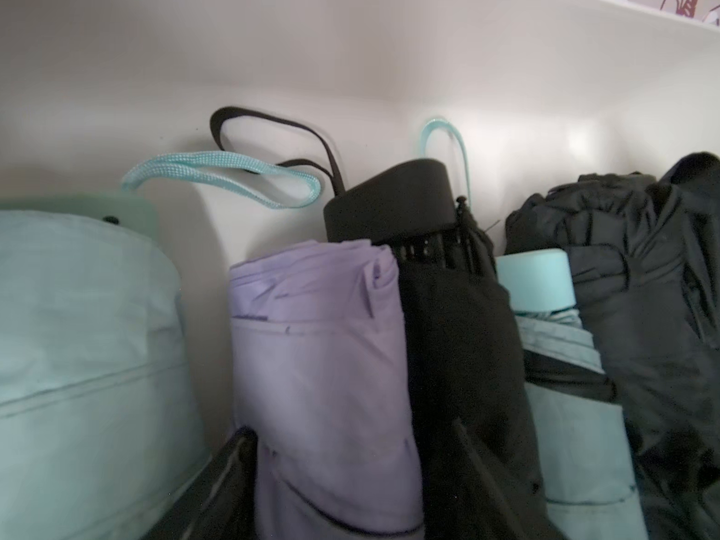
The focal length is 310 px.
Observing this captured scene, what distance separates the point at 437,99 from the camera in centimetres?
15.9

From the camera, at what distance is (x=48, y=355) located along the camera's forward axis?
64 mm

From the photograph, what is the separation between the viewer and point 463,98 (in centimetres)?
16.2

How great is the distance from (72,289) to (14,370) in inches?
0.68

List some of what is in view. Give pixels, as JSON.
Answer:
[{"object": "lilac umbrella", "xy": [319, 351]}]

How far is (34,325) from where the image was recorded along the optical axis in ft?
0.21

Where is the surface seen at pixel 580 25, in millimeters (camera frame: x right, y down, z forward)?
(85, -89, 121)

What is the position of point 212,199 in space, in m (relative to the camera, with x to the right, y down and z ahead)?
(-0.061, -0.028, 0.127)

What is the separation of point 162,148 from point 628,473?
0.694ft

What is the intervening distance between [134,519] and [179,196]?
0.10 metres

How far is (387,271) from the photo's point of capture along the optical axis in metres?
0.08

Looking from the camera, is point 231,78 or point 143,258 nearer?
point 143,258

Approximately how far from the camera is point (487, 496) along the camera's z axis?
0.07 meters

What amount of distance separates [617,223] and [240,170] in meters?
0.16

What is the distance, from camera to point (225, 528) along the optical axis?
0.07m

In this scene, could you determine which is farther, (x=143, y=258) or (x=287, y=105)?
(x=287, y=105)

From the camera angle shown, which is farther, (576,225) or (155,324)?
(576,225)

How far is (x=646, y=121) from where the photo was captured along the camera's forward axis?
0.663 ft
